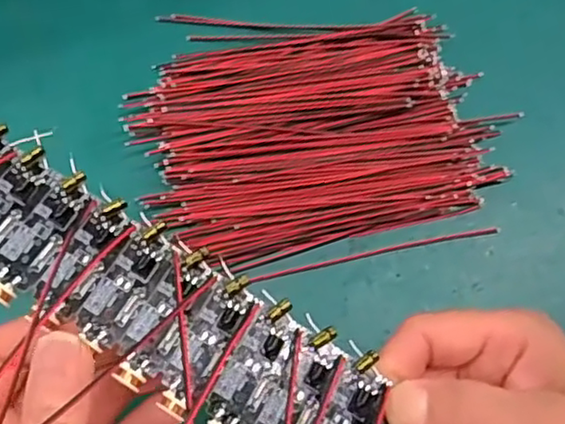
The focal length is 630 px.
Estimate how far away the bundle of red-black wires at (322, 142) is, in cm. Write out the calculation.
Edges: (121, 126), (519, 118)
Actual size ≈ 19.0 cm
Size in the image = √((519 - 121)² + (126 - 118)²) = 398 px
Distance from the camera = focal length × actual size / size in the image = 630 × 19.0 / 398 = 30.1 cm
